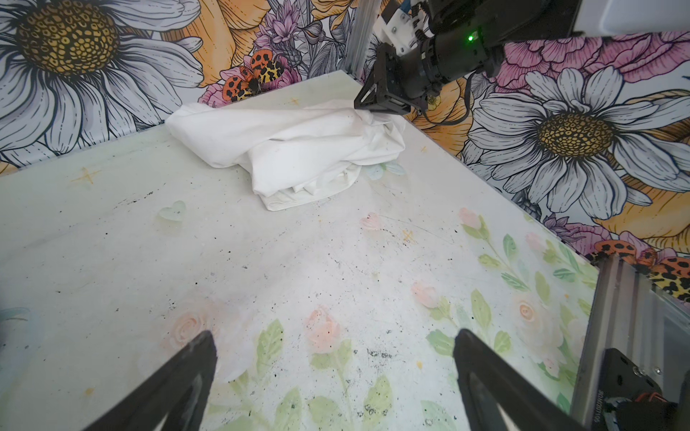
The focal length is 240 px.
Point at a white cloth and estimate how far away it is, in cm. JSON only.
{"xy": [303, 151], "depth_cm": 37.3}
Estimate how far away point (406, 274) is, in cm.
36.5
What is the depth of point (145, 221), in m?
0.329
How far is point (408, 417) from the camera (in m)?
0.269
